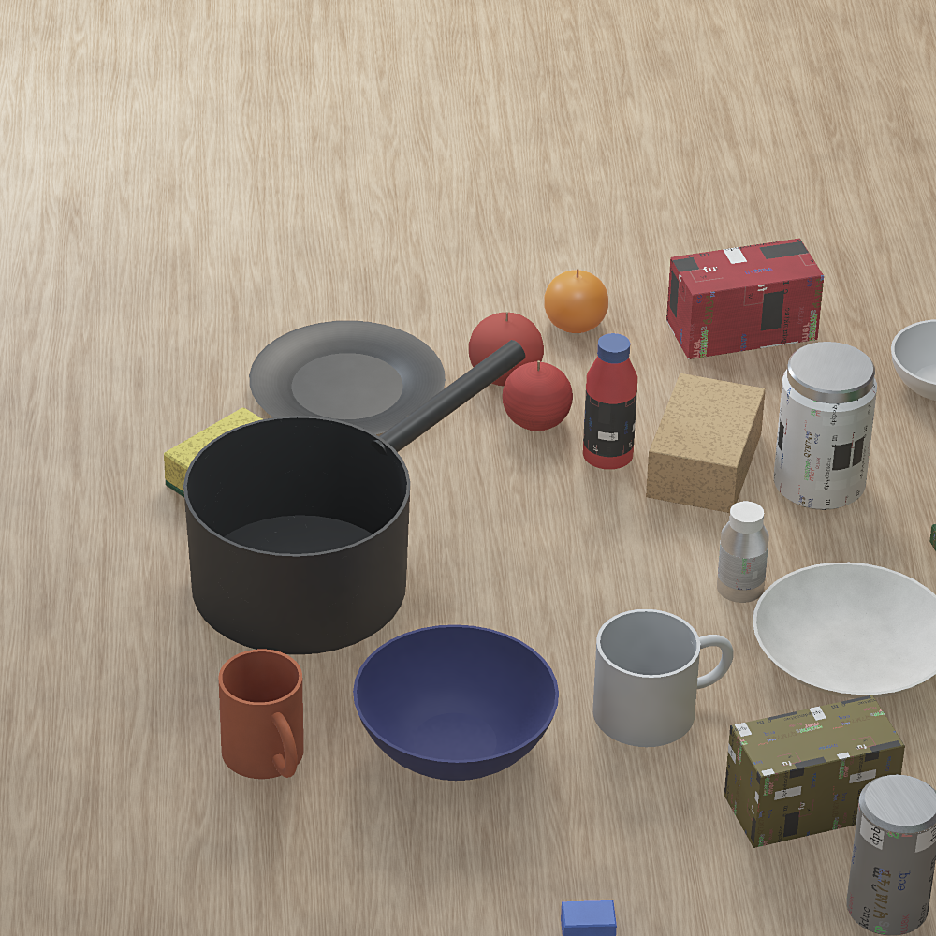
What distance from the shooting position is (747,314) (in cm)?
324.3

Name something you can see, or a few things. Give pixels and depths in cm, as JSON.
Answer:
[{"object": "pot", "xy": [310, 511], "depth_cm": 304.5}, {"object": "mug", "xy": [261, 714], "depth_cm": 273.0}]

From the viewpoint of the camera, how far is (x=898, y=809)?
2585mm

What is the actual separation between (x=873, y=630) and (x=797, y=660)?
0.084 m

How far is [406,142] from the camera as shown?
11.689 ft

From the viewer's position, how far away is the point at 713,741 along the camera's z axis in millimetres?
2822

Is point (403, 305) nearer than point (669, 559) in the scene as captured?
No

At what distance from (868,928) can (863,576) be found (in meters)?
0.418

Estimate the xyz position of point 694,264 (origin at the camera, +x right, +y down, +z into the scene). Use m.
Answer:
(0.223, -0.201, 3.251)

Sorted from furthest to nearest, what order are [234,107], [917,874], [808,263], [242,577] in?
[234,107] → [808,263] → [242,577] → [917,874]

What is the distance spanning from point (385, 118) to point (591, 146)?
0.229 metres

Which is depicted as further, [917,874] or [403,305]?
[403,305]

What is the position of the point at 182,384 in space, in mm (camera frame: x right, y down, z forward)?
(-278, -82, 3212)

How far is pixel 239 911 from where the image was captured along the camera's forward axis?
2.654 m

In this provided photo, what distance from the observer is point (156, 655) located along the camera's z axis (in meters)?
2.897

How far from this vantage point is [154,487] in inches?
121.42

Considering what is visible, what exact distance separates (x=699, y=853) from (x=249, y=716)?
0.389 metres

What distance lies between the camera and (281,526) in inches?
119.49
